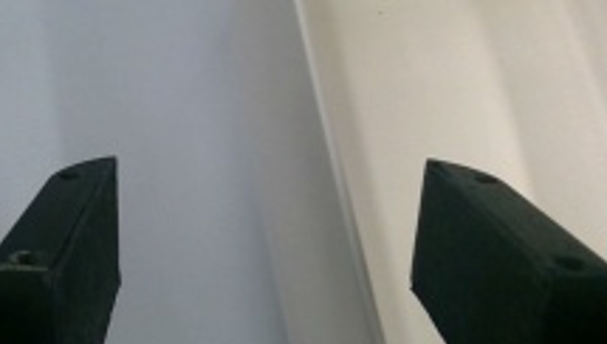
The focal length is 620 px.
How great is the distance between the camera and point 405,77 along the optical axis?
28.7 cm

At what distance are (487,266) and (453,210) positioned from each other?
0.039 ft

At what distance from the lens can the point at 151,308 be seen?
0.809ft

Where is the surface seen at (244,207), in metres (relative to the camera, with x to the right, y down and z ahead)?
(-0.026, 0.015, 0.262)

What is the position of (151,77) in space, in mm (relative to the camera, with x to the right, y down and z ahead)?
(-68, -42, 265)

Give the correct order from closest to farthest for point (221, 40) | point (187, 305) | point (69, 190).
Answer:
point (69, 190)
point (187, 305)
point (221, 40)

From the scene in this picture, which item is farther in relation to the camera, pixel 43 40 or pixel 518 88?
pixel 518 88

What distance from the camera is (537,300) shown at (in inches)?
3.07

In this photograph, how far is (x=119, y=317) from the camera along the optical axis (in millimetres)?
244

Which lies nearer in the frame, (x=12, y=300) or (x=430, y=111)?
(x=12, y=300)

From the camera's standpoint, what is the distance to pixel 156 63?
267mm

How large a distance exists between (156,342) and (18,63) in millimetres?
135

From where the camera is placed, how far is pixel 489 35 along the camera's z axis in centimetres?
29.8

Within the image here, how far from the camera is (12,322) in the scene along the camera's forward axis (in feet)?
0.222

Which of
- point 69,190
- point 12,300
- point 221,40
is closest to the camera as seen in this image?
point 12,300

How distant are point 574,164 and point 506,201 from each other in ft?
0.718

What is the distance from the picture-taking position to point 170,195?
257 mm

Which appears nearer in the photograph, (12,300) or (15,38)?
(12,300)

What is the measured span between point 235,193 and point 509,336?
0.188m

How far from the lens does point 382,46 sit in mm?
288

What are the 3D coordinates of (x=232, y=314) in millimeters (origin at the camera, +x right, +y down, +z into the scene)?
(-30, 59, 253)

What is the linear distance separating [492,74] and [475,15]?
29mm

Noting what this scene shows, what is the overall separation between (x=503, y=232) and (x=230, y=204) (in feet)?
0.609
